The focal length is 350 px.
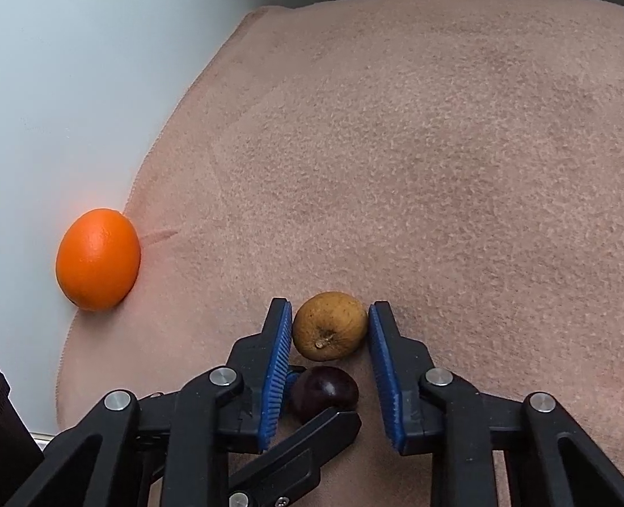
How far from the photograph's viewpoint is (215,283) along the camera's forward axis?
179 millimetres

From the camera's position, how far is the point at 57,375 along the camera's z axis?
0.829 feet

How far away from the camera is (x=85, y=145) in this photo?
0.22 meters

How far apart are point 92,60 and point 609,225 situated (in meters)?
0.32

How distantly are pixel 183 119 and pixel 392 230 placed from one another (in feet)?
0.69

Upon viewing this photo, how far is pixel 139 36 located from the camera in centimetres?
21.4

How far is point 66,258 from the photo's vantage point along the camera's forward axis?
0.20 meters

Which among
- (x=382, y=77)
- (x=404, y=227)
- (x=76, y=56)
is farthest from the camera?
(x=76, y=56)

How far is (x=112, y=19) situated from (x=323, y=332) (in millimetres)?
268

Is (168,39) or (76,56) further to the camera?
(168,39)

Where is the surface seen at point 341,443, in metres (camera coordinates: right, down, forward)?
(0.009, 0.064, 0.105)

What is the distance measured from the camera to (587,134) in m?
0.09

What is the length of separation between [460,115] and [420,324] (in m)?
0.08

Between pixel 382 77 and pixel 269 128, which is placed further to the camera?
pixel 269 128

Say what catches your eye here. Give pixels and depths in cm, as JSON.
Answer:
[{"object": "brown pear", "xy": [331, 325], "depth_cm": 11.6}, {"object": "orange", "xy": [98, 259], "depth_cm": 20.6}]

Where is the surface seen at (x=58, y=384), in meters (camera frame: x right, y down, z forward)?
(-0.241, 0.131, 0.252)

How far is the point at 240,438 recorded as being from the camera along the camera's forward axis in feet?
0.23

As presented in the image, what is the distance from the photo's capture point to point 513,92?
0.372 ft
